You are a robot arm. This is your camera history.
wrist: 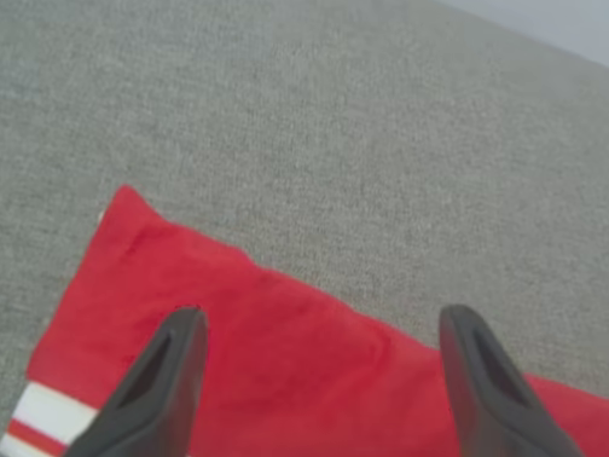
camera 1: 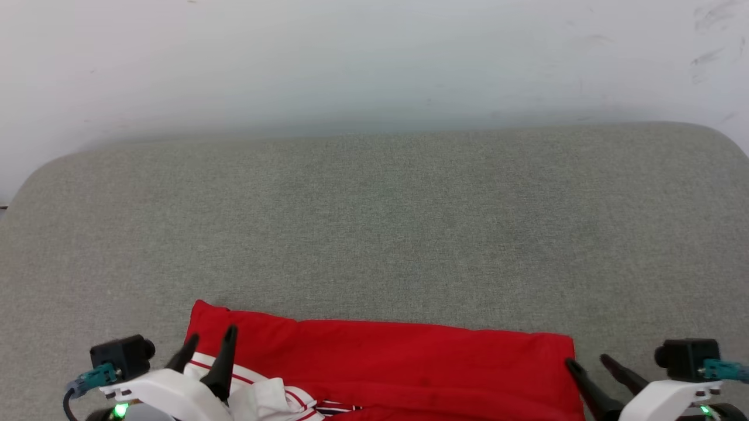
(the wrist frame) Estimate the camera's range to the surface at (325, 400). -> Around 0.178 m.
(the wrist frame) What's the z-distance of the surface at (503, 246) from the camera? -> Around 0.265 m.
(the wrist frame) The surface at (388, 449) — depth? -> Around 0.177 m.
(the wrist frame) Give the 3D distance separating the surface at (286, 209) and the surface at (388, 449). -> Around 0.104 m.
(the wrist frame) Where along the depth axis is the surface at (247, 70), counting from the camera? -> Around 0.291 m.
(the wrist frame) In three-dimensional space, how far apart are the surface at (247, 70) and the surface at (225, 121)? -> Around 0.040 m.
